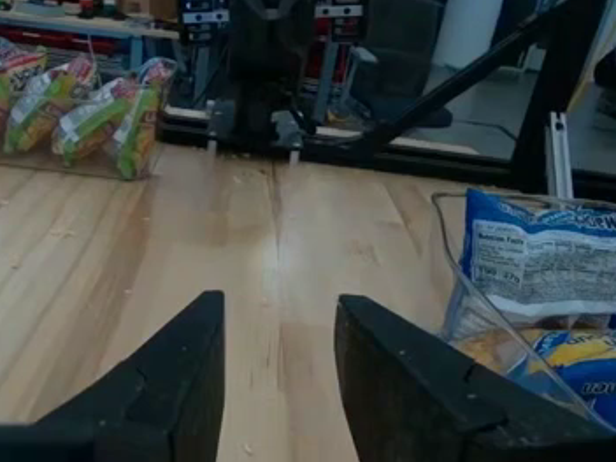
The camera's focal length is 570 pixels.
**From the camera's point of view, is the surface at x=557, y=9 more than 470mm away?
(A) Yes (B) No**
A

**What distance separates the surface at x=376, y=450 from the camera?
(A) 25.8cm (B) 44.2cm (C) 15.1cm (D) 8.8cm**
D

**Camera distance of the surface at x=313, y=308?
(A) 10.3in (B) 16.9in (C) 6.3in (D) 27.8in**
B

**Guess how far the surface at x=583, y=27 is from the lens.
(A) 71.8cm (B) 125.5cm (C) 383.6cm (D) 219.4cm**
A

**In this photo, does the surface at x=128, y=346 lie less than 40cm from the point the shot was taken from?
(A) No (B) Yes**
B

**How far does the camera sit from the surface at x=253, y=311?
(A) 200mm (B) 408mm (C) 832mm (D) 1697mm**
B

